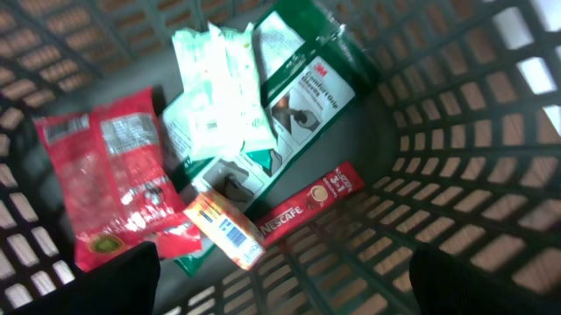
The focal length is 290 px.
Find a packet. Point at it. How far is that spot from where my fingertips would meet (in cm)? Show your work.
Where the fingertips would meet: pixel (279, 258), depth ~ 9.5 cm
Packet: pixel (124, 202), depth ~ 24.5 cm
Ahead = object depth - fingertip depth = 24.5 - 9.5 = 15.0 cm
Right of the fingertips ~ -13.6 cm
Down from the fingertips ~ 0.5 cm
Distance = sqrt(ahead**2 + right**2 + down**2) = sqrt(15.0**2 + (-13.6)**2 + 0.5**2) = 20.3 cm
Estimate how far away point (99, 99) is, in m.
0.276
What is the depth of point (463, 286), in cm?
6.9
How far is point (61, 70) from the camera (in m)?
0.219
